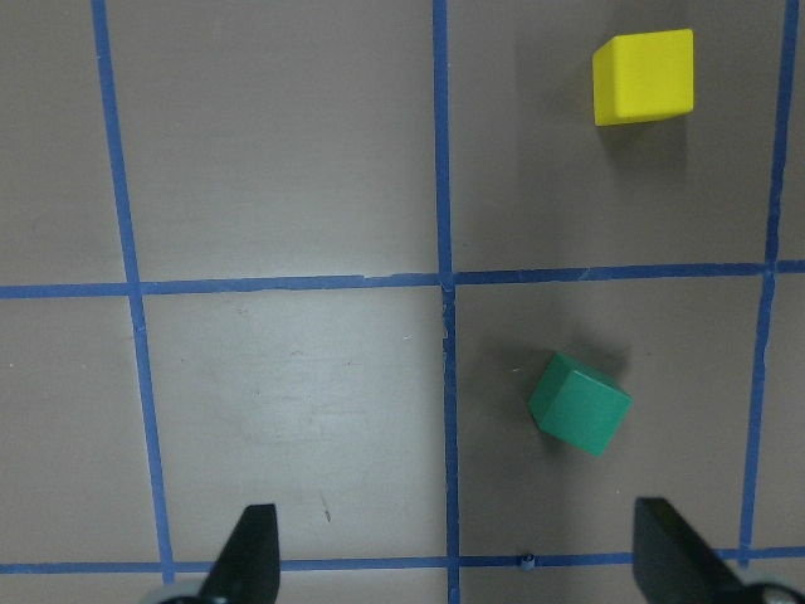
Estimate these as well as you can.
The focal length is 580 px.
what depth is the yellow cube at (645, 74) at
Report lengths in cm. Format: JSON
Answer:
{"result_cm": 36.6}
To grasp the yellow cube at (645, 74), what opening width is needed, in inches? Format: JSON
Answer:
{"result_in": 2.5}
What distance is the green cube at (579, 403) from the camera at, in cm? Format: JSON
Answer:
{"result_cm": 40.7}
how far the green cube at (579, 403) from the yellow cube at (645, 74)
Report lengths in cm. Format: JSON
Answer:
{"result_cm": 21.9}
